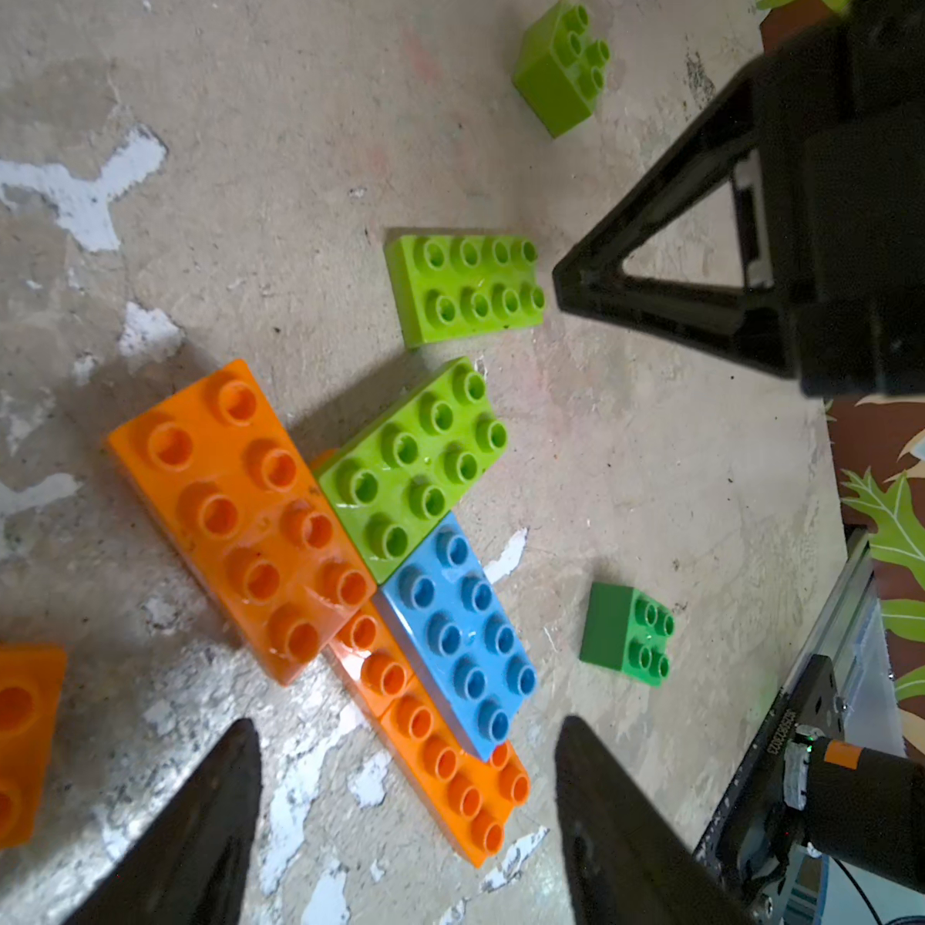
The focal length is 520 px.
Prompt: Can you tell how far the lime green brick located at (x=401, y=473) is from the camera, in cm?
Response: about 14 cm

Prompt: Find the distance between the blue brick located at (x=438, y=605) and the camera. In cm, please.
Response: about 15 cm

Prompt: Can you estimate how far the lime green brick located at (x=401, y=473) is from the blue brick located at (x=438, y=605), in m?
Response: about 0.04 m

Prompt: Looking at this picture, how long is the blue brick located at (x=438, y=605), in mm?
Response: about 62 mm

